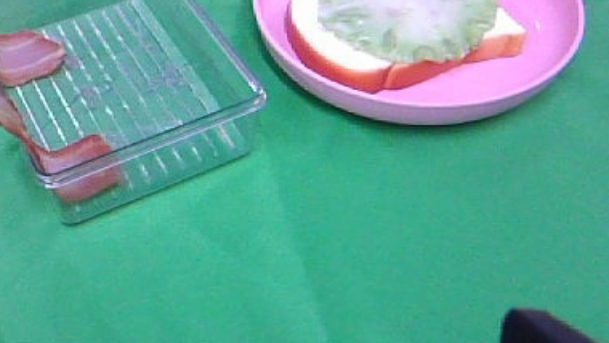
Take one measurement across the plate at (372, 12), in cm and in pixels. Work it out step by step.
Physical size ≈ 20.7 cm
Endpoints: (255, 12), (584, 12)
Apparent size = 584 - 255 = 329 px
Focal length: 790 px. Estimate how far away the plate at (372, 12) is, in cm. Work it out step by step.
Distance from the camera = focal length * physical size / apparent size = 790 * 20.7 / 329 = 49.7 cm
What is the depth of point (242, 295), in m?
0.41
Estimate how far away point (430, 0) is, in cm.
51.7
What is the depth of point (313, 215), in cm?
44.1
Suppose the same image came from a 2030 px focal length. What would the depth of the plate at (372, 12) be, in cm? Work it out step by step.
Distance from the camera = focal length * physical size / apparent size = 2030 * 20.7 / 329 = 127.7 cm
